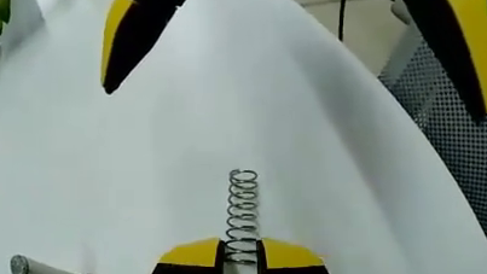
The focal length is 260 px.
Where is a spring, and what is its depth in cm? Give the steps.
Position in the image: (244, 187)
Edge pixels: (229, 216), (258, 217)
Apparent size = sqrt((258 - 229)^2 + (217 - 216)^2) = 29 px
True size: about 1.6 cm
Depth = focal length * true size / apparent size = 260 * 1.6 / 29 = 14.3 cm
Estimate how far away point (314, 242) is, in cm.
11.8
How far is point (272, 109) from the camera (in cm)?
17.8
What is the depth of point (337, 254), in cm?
11.2
